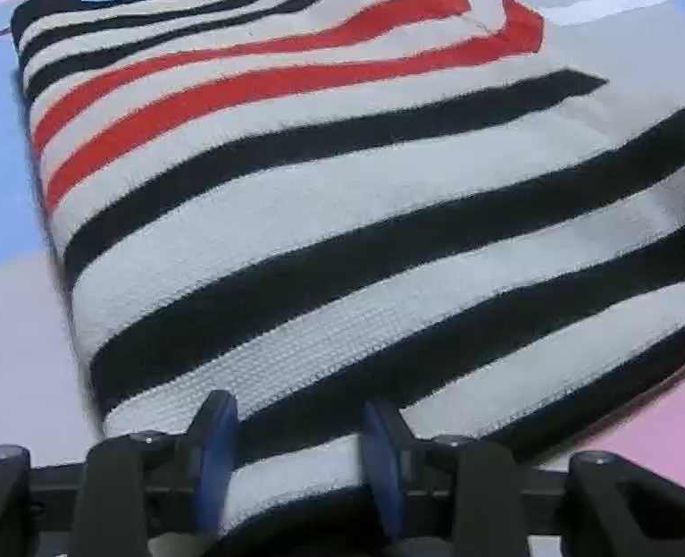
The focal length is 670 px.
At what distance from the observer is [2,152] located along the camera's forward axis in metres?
0.28

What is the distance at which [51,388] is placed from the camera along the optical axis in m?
0.19

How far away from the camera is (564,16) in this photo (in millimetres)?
372

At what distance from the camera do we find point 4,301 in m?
0.21

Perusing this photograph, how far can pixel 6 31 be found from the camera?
376 mm

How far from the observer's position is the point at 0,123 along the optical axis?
295 millimetres

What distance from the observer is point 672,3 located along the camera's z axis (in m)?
0.41

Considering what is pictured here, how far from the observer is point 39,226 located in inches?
9.50
